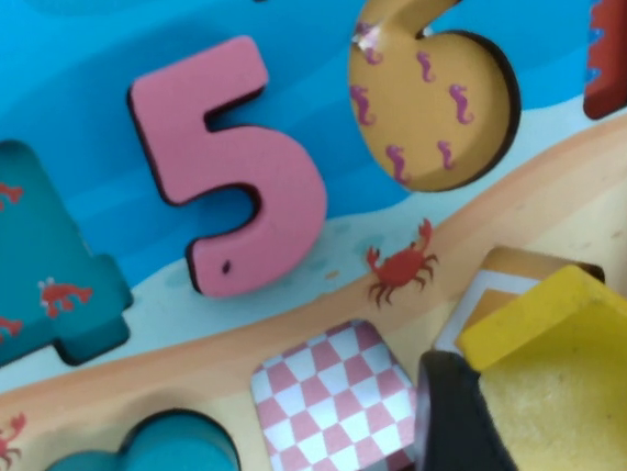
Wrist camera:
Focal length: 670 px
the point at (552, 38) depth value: 12.0 centimeters
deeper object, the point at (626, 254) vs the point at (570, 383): the point at (626, 254)
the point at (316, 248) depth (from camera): 11.7 centimeters
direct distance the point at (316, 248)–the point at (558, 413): 4.8 centimeters
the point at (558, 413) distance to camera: 10.9 centimeters
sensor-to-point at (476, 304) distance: 12.9 centimeters
